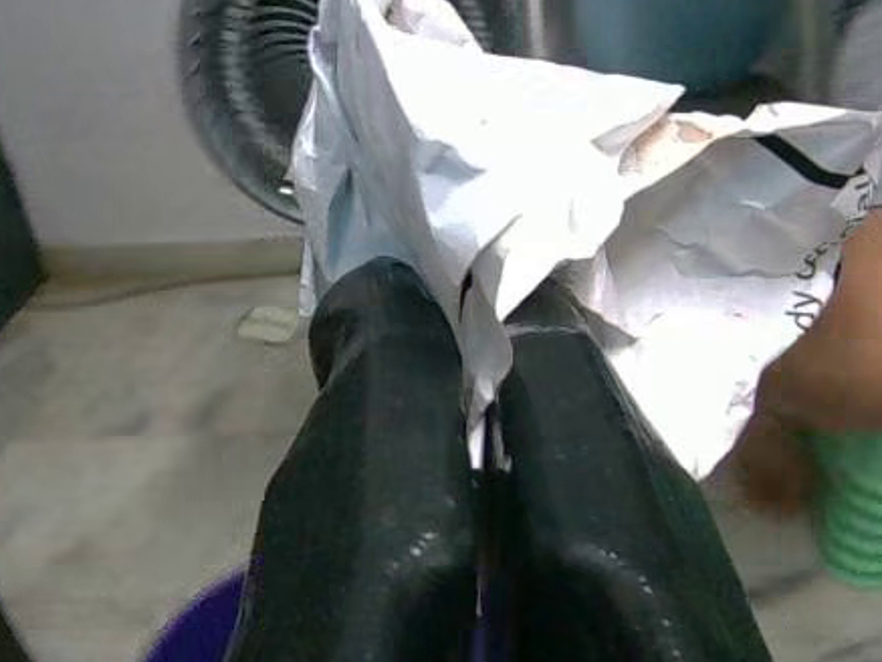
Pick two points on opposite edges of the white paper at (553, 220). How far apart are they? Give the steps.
Physical size ~ 7.3 cm
Edge pixels: (299, 129), (814, 314)
Size in the image = sqrt((814 - 299)**2 + (314 - 129)**2) = 547 px
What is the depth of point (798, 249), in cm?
10.1
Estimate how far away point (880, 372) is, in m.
0.623
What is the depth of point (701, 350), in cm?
10.1
